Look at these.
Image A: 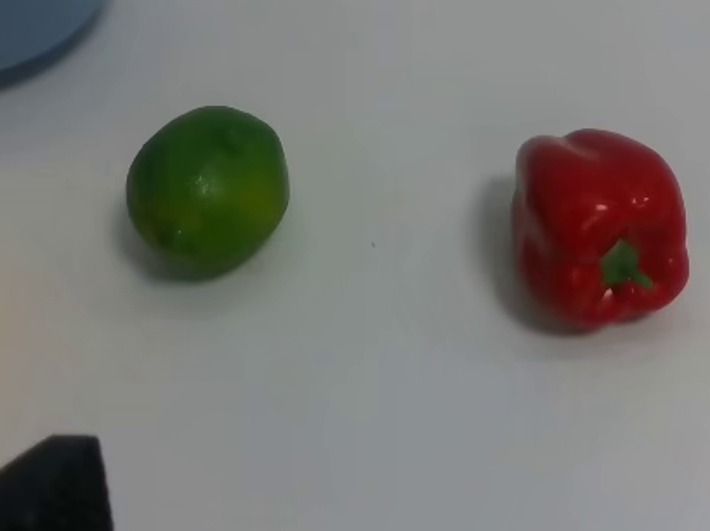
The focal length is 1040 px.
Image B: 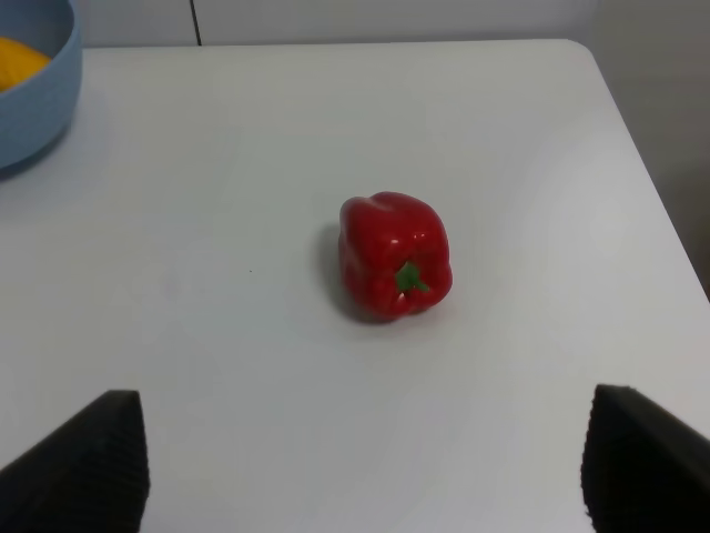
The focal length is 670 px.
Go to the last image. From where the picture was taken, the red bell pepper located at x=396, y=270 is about 43.7 centimeters away.
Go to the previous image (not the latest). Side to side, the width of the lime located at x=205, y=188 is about 7.5 centimeters.
